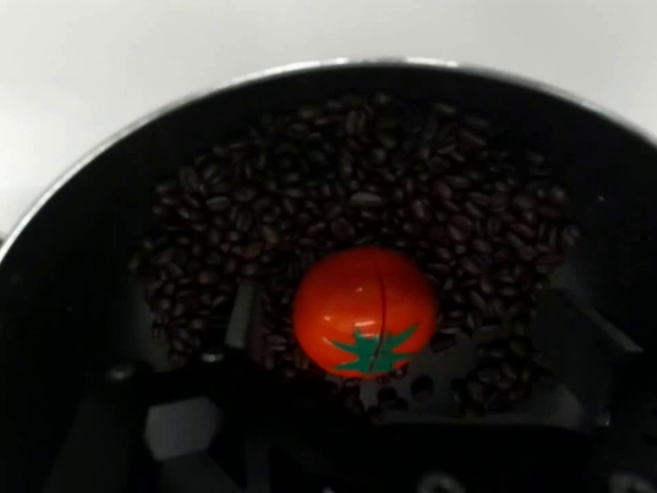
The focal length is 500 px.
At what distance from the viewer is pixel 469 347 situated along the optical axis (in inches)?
9.33

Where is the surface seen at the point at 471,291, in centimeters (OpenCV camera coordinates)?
(6.4, 2.0, 22.8)

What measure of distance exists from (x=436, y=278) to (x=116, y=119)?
16.4cm

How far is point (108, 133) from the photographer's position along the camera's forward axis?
232 millimetres

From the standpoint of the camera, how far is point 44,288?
174mm

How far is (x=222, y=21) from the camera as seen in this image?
220 mm

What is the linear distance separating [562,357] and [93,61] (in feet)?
0.733

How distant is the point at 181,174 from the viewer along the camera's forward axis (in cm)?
21.4

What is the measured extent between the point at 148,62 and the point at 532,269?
194mm

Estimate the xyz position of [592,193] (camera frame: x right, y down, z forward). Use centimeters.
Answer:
(9.4, -1.9, 18.6)

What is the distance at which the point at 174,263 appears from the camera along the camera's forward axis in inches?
9.06

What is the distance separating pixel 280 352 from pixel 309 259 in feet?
0.167

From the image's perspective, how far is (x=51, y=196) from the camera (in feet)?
0.418

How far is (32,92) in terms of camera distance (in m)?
0.228

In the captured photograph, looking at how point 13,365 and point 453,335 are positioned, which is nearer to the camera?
point 13,365

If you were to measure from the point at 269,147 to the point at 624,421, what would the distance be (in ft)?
0.521

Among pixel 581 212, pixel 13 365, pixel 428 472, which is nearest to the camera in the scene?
pixel 428 472

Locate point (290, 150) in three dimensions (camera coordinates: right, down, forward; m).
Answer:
(-0.016, -0.040, 0.210)

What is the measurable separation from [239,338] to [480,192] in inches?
4.96

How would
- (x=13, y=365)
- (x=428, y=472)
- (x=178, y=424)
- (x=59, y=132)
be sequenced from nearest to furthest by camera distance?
1. (x=428, y=472)
2. (x=178, y=424)
3. (x=13, y=365)
4. (x=59, y=132)

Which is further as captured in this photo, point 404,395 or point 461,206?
point 404,395

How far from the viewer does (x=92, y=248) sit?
19.5cm

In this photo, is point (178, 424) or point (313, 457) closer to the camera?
point (313, 457)
